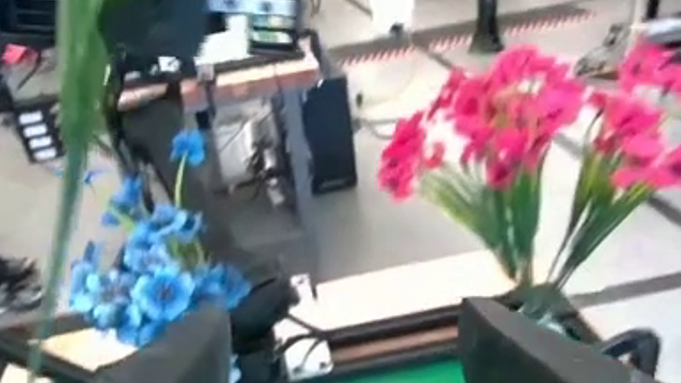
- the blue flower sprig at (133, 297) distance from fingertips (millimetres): 287
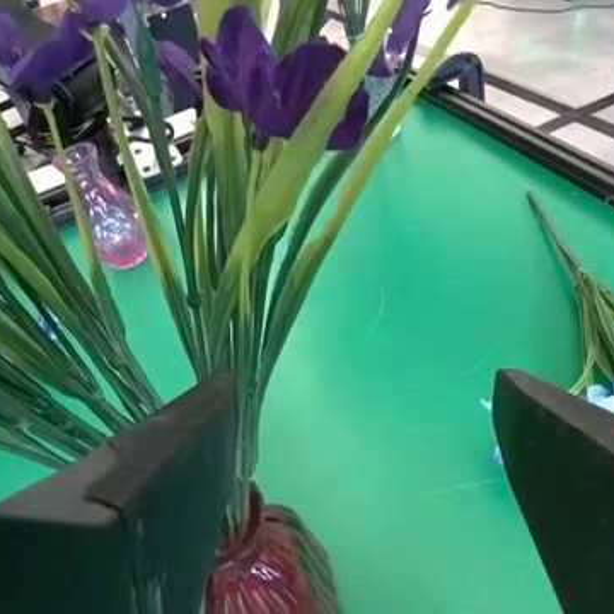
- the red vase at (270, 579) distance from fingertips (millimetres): 140
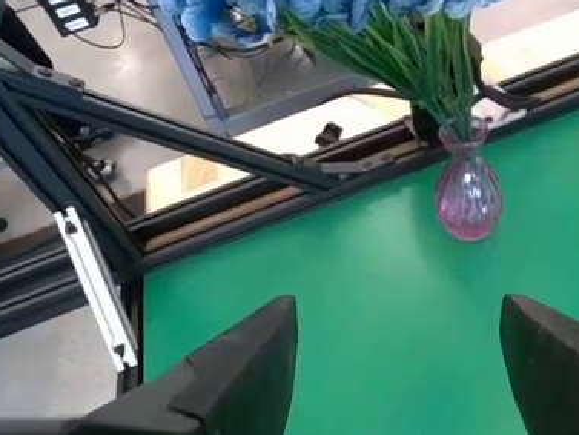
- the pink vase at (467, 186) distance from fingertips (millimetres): 318
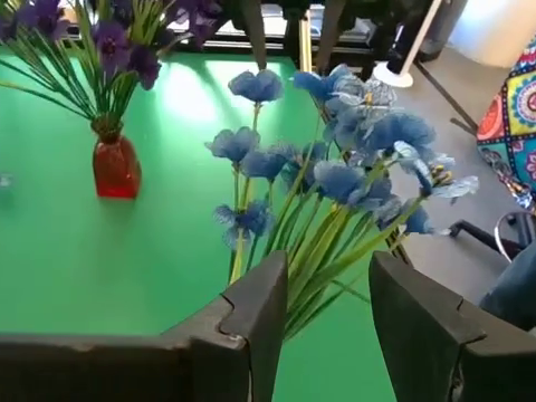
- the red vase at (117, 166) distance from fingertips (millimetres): 424
